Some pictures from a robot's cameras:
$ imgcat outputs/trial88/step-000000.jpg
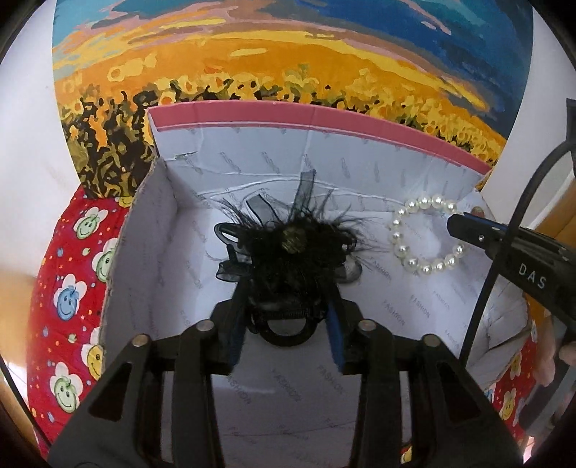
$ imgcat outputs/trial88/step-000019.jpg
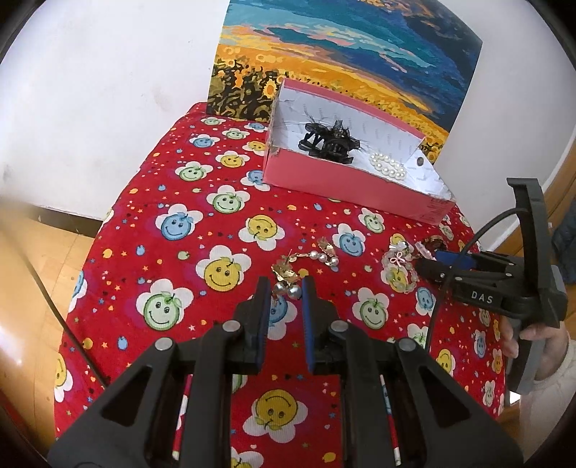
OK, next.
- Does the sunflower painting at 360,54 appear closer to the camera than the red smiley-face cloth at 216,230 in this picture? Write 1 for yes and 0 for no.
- 0
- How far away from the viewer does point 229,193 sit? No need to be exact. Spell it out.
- two hundred twelve millimetres
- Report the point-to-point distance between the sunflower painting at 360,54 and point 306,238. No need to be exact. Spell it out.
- three hundred twenty-six millimetres
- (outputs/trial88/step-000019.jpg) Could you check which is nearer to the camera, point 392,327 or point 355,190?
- point 392,327
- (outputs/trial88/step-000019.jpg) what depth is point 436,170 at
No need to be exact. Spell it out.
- four hundred seventy-one millimetres
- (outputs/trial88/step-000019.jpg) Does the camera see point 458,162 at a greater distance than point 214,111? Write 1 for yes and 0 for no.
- 1
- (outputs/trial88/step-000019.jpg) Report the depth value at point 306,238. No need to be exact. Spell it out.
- two hundred one millimetres
